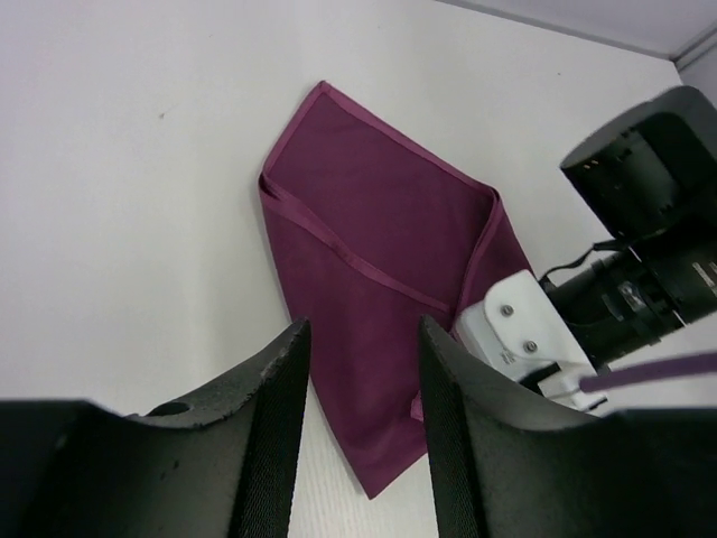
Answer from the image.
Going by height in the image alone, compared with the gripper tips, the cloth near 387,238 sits higher.
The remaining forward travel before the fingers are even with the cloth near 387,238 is 19 centimetres.
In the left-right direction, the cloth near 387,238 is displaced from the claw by 2 centimetres to the right.
